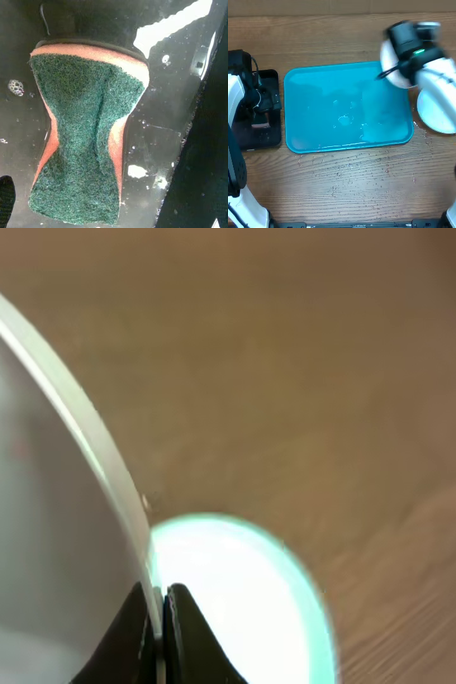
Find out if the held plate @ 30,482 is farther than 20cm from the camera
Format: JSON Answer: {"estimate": false}
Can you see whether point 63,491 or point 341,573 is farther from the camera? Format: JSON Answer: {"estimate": "point 341,573"}
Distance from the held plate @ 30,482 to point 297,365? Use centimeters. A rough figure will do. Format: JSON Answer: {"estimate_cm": 31}
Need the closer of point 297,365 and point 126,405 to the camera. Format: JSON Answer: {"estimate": "point 126,405"}
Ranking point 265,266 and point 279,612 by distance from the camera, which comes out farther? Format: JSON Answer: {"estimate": "point 265,266"}
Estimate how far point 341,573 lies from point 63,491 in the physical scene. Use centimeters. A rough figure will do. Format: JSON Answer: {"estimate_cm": 29}
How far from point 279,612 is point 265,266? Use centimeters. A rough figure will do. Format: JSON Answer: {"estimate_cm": 30}
